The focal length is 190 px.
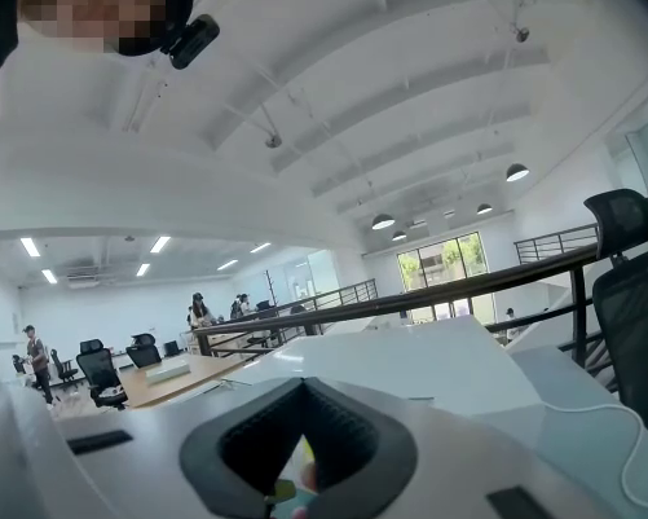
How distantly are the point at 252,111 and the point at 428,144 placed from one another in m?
3.431

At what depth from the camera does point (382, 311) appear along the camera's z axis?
0.887 meters

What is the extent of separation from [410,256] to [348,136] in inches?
138.29

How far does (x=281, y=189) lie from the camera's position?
12.873 ft

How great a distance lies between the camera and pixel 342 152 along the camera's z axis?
12.276ft

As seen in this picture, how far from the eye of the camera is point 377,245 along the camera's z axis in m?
5.735

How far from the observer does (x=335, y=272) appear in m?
4.741

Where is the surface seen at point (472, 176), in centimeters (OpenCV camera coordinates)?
(407.7, -235.0, 462.4)

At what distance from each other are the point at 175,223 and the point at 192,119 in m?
1.451

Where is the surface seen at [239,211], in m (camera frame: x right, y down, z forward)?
(-1.295, -0.770, 2.880)

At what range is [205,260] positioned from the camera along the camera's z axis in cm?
467.1

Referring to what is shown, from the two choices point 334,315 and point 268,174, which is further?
point 268,174

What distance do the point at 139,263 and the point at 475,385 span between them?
19.235 ft

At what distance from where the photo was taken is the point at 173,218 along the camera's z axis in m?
1.957

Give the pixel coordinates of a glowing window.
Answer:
[440,264]

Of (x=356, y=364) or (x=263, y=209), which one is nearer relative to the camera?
(x=356, y=364)

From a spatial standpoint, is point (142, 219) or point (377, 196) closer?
point (142, 219)

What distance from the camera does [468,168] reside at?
4452mm
